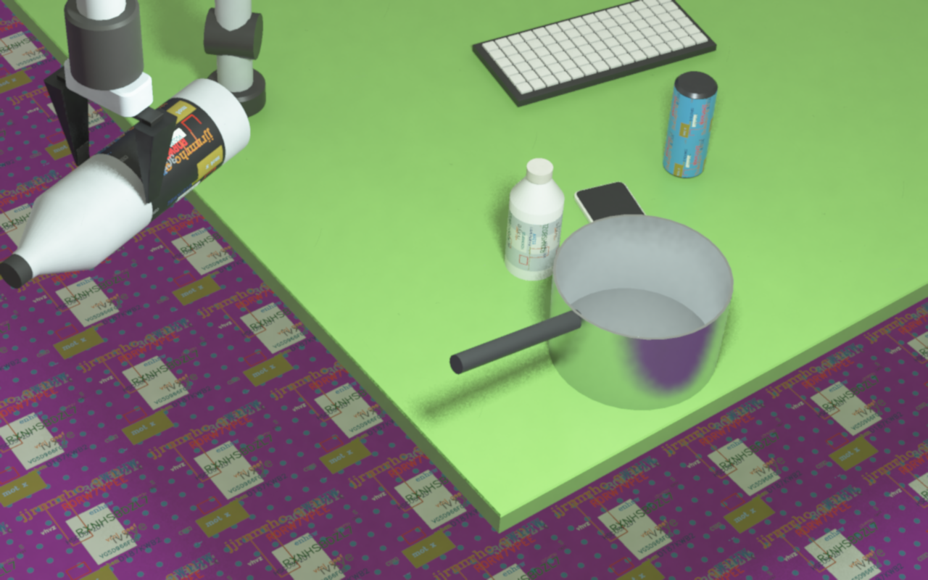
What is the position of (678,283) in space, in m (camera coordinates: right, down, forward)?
(0.248, -0.008, 2.382)

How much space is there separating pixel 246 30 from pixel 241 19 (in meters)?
0.015

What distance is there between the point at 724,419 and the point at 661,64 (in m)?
0.919

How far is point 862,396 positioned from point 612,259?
4.152ft

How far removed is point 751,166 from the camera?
2587mm

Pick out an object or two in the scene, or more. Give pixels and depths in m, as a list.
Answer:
- can (689, 124): 2.499 m

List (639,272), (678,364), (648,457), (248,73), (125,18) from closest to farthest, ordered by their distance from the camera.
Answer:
(125,18)
(678,364)
(639,272)
(248,73)
(648,457)

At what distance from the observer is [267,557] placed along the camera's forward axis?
3.205 m

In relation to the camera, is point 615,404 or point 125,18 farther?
point 615,404

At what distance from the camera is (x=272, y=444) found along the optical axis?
337.5 cm

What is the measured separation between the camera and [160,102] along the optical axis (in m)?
2.624

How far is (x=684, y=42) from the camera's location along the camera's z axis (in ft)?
8.983

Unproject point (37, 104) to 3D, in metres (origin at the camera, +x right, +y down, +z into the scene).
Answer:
(-0.825, -0.358, 3.973)

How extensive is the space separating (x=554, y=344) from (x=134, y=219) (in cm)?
51.9

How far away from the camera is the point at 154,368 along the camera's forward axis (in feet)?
11.432

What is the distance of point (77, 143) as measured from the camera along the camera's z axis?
2.055 m

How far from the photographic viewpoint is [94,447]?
3.351 meters

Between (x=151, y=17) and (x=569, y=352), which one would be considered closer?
(x=569, y=352)
